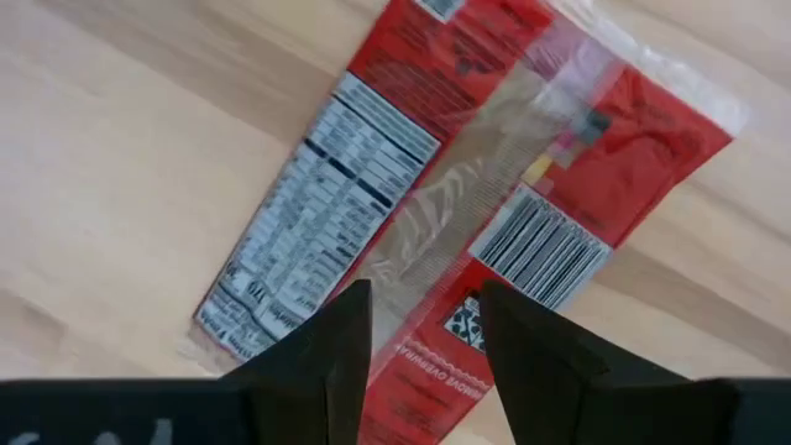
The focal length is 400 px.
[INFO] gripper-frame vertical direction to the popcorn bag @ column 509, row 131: up
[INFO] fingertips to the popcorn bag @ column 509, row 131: 6.0cm
